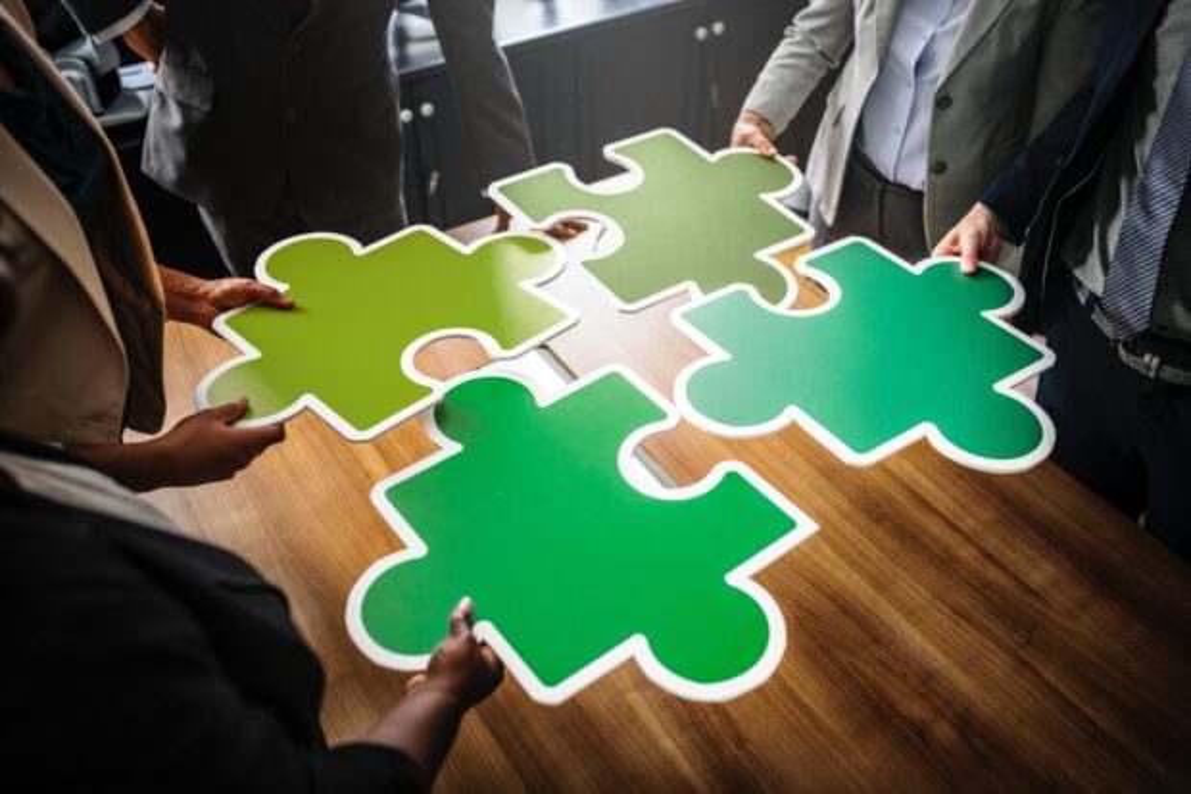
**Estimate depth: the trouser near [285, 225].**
223.7 cm

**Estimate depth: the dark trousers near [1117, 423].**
172.6 cm

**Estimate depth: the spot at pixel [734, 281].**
171.2 cm

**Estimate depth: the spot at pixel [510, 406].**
153.2 cm

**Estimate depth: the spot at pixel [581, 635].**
129.4 cm

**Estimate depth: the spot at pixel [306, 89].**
207.4 cm

